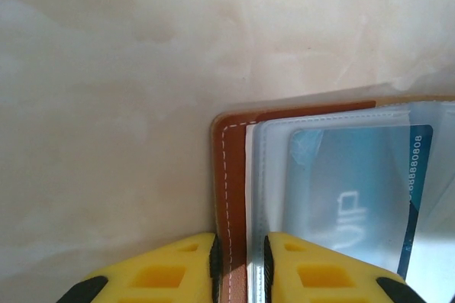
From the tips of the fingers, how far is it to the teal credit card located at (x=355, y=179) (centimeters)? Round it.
Approximately 4 centimeters.

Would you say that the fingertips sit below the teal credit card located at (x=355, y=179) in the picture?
Yes.

